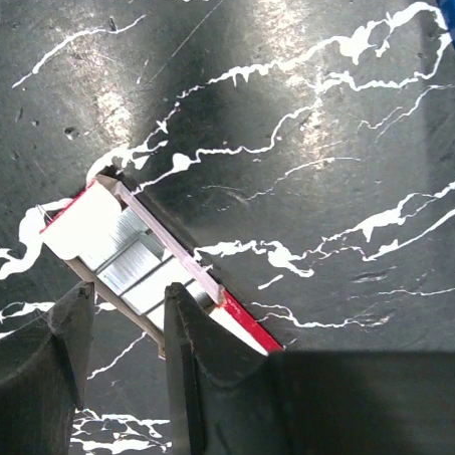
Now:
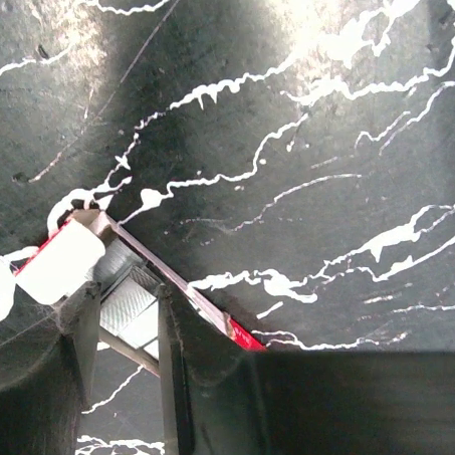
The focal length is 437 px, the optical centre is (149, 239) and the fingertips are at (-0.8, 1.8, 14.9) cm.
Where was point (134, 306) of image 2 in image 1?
[139, 268]
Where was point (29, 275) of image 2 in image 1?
[55, 232]
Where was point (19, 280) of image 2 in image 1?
[45, 237]
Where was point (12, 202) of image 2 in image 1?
[59, 154]
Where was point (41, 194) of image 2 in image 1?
[86, 149]
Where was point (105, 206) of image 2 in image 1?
[140, 166]
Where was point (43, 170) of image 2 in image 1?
[93, 126]
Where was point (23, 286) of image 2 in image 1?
[48, 244]
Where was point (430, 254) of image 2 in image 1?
[413, 239]
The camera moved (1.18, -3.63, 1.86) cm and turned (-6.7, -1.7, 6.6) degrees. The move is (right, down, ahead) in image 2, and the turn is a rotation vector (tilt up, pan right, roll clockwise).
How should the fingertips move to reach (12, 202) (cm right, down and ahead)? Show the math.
Match in image 1: (59, 154)
Lens distortion: small
Without the rotation = (59, 154) rotated by (6.7, 1.7, -6.6) degrees = (58, 111)
Disparity in y = 111 - 202 = -91 px
Pixels from centre = 111 - 239 = -128 px
Depth = (focal length * move down - pixels from centre * move ahead) / disparity = (437 * (-3.63) - (-128) * 1.86) / (-91) = (-1586.31 - (-238.08)) / (-91) = -1348.23 / (-91) = 14.8 cm
Right of the camera = (x - centre x) * depth / focal length = (12 - 149) * 14.8 / 437 = -4.6 cm
Down from the camera = (y - centre y) * depth / focal length = (202 - 239) * 14.8 / 437 = -1.3 cm
Offset = (right, down, depth) - fingertips = (-4.6, -1.3, 14.8) - (-0.8, 1.8, 14.9) = (-3.8, -3.1, -0.1) cm
Between the fingers? no
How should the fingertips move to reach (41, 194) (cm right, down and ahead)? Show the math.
Match in image 1: (86, 149)
Lens distortion: small
Without the rotation = (86, 149) rotated by (6.7, 1.7, -6.6) degrees = (84, 102)
Disparity in y = 102 - 194 = -92 px
Pixels from centre = 102 - 239 = -137 px
Depth = (focal length * move down - pixels from centre * move ahead) / disparity = (437 * (-3.63) - (-137) * 1.86) / (-92) = (-1586.31 - (-254.82)) / (-92) = -1331.49 / (-92) = 14.5 cm
Right of the camera = (x - centre x) * depth / focal length = (41 - 149) * 14.5 / 437 = -3.6 cm
Down from the camera = (y - centre y) * depth / focal length = (194 - 239) * 14.5 / 437 = -1.5 cm
Offset = (right, down, depth) - fingertips = (-3.6, -1.5, 14.5) - (-0.8, 1.8, 14.9) = (-2.8, -3.3, -0.4) cm
Between the fingers? no
